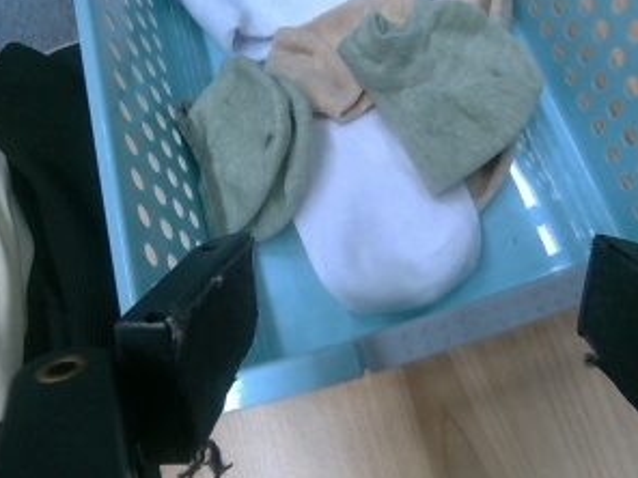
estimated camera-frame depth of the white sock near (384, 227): 207 mm
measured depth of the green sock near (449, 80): 206 mm
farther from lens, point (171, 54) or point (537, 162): point (171, 54)
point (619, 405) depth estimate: 191 mm
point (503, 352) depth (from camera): 205 mm
